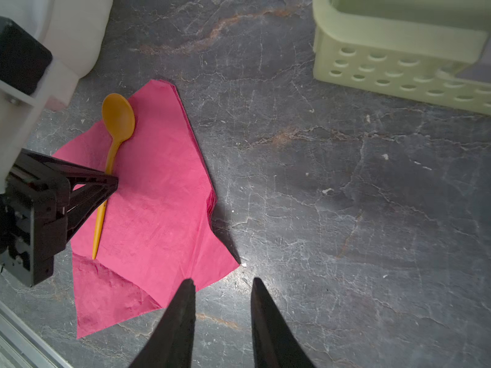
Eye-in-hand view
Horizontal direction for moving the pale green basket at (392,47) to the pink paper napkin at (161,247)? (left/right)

left

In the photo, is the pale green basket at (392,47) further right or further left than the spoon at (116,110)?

right

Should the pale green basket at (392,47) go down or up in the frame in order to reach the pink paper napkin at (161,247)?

down

